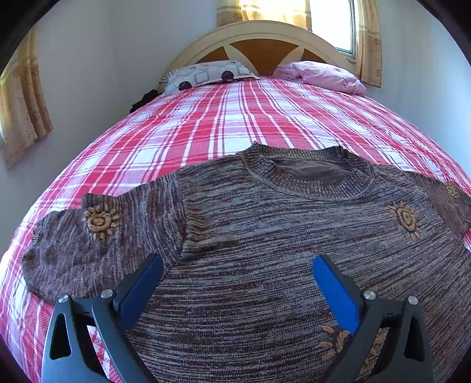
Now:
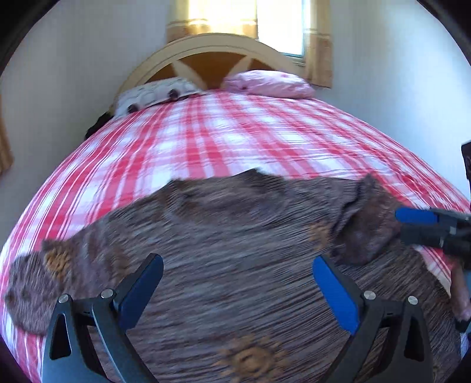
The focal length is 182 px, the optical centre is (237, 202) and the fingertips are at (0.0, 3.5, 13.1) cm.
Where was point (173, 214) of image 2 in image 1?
[261, 177]
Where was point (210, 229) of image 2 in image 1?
[304, 197]
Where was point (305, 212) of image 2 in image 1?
[386, 192]
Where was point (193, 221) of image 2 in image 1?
[283, 186]
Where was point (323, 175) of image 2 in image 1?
[392, 165]
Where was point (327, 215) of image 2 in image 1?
[405, 198]
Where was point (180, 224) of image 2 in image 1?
[269, 188]
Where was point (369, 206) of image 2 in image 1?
[437, 197]
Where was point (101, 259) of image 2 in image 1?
[168, 218]
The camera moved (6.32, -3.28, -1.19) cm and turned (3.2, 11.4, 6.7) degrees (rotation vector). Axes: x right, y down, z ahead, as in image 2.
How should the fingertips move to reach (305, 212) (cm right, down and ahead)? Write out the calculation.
Same point in image 1: (386, 192)
Lens distortion: too large to triangulate
Depth: about 21.4 cm
Right of the camera: about 8.4 cm
Down from the camera: about 1.2 cm
Offset = (right, down, depth) - fingertips = (8.4, 1.2, 21.4) - (0.0, 3.5, 13.1) = (8.4, -2.3, 8.3) cm
Is that point where the fingertips would close? no
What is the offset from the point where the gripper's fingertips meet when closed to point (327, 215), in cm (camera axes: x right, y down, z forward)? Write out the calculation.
Same point in image 1: (405, 198)
Lens distortion: too large to triangulate
Depth: about 20.7 cm
Right of the camera: about 11.2 cm
Down from the camera: about 1.6 cm
Offset = (right, down, depth) - fingertips = (11.2, 1.6, 20.7) - (0.0, 3.5, 13.1) = (11.2, -1.9, 7.6) cm
Is that point where the fingertips would close? no
